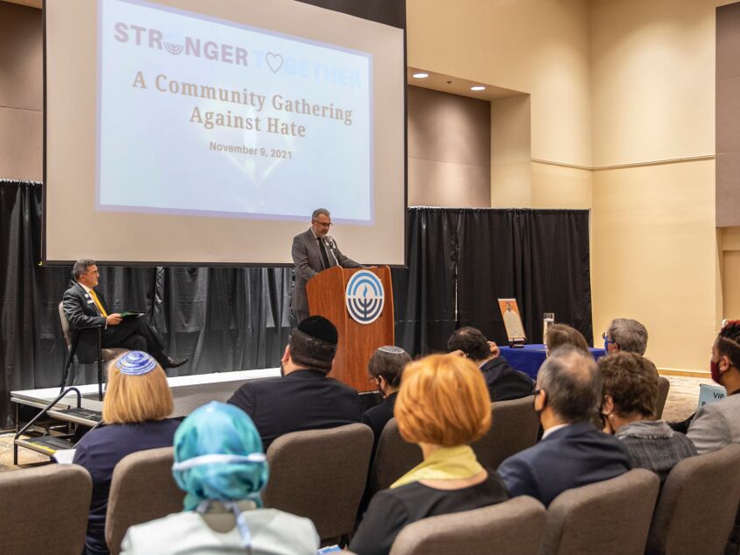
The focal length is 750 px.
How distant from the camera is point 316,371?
2.85 metres

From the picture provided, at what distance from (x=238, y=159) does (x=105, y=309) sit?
60.8 inches

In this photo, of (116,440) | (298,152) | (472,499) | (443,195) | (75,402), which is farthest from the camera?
(443,195)

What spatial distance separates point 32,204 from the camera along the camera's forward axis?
21.1 ft

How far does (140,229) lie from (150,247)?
5.7 inches

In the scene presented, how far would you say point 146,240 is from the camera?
217 inches

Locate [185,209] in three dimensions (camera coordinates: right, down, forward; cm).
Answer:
(-140, -52, 566)

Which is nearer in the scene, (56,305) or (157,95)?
(157,95)

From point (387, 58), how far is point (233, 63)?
1.76 metres

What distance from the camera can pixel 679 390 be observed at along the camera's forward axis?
8447 millimetres

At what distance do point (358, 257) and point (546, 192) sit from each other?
4.23m

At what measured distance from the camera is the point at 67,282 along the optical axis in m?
6.60

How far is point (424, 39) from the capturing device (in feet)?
29.1

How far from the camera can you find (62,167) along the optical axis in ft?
16.7

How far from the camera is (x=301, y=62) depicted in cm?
635

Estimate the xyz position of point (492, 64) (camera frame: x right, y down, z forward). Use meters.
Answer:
(1.58, -2.73, 9.57)

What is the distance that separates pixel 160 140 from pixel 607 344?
11.3 ft

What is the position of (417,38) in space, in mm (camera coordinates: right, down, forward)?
(567, -2825, 8811)

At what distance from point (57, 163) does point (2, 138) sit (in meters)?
1.84

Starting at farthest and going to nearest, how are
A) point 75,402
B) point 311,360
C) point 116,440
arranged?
point 75,402 > point 311,360 > point 116,440

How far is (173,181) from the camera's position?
18.3 ft

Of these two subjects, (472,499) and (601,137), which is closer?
(472,499)

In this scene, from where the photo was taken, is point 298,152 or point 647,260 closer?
point 298,152
